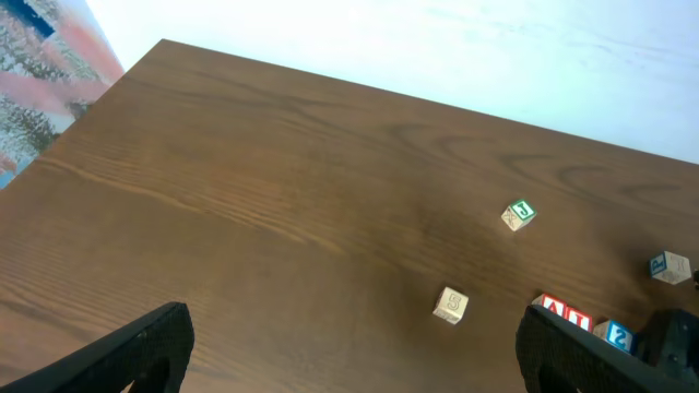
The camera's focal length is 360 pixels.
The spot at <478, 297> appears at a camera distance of 46 cm.
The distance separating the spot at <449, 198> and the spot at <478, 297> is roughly 16 cm.
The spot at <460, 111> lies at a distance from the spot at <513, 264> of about 30 cm.
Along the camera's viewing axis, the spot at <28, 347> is 40 cm out.
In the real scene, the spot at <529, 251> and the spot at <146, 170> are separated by 59 cm, point to point.
